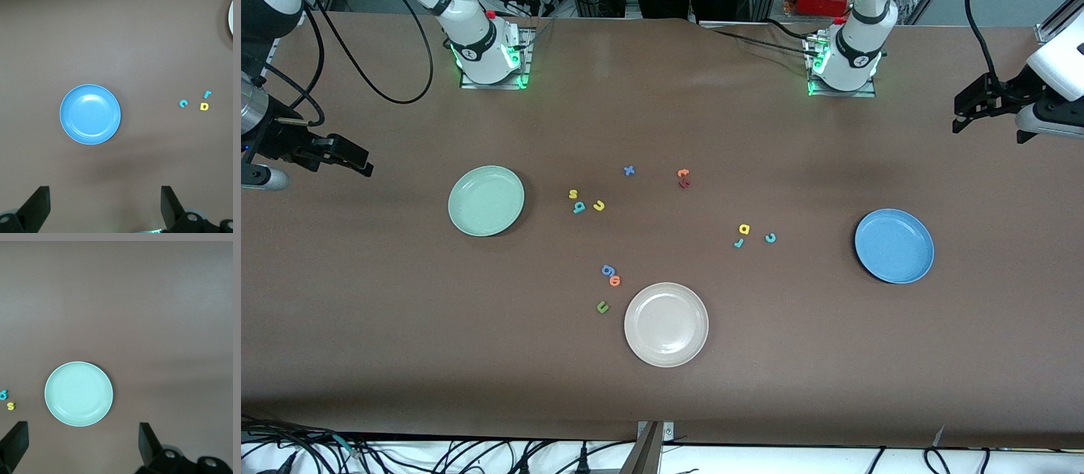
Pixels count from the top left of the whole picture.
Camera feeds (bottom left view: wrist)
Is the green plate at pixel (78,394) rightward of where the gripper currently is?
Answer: no
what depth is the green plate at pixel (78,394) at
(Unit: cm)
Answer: 56.6 cm
